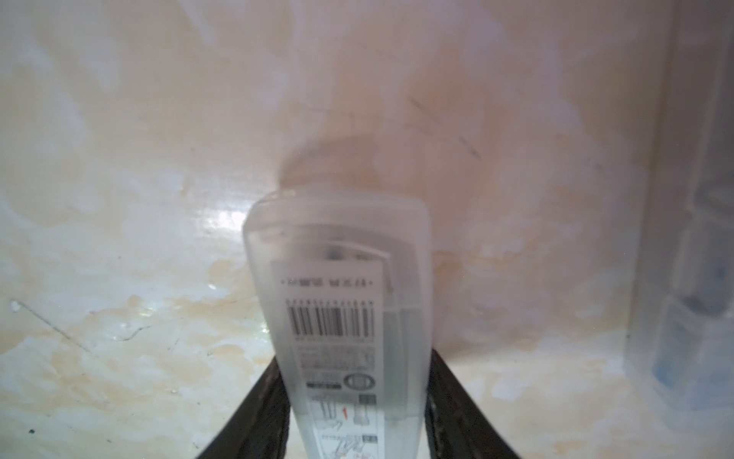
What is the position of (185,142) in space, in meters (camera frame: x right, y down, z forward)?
(-0.044, -0.019, 0.065)

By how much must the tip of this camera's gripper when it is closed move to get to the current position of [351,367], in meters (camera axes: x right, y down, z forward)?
(-0.003, -0.013, -0.023)

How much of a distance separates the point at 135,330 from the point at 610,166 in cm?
16.1

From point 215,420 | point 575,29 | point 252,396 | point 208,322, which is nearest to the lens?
point 575,29

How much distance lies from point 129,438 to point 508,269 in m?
0.21

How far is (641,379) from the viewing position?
9.7cm

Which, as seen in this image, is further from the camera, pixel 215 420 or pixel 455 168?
pixel 215 420

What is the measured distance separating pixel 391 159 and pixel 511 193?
33 millimetres

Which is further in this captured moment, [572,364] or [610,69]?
[572,364]

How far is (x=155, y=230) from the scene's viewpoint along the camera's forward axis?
0.08 m

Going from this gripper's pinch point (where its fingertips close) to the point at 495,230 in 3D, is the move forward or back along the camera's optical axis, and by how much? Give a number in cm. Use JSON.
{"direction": "back", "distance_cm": 2.3}

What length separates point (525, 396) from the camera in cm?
10.5

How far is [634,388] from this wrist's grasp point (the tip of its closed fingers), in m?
0.11

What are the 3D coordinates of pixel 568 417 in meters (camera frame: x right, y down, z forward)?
(0.090, 0.078, 0.110)

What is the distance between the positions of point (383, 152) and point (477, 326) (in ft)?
0.22

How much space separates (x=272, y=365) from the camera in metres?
0.09

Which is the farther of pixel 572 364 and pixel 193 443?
pixel 193 443

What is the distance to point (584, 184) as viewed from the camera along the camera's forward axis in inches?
2.57

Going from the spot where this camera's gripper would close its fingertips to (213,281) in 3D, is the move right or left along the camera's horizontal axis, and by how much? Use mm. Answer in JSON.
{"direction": "left", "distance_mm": 49}

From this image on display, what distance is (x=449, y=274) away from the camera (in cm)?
8.0

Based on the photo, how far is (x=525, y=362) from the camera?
9.6cm

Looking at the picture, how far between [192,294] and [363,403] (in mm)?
66

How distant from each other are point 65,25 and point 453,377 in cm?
12.8

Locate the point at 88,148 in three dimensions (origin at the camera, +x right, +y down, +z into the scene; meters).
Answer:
(-0.071, -0.018, 0.067)

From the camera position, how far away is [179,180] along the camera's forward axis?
7.0cm

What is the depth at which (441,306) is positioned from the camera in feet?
0.28

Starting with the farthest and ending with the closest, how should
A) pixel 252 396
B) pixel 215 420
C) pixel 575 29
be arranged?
1. pixel 215 420
2. pixel 252 396
3. pixel 575 29
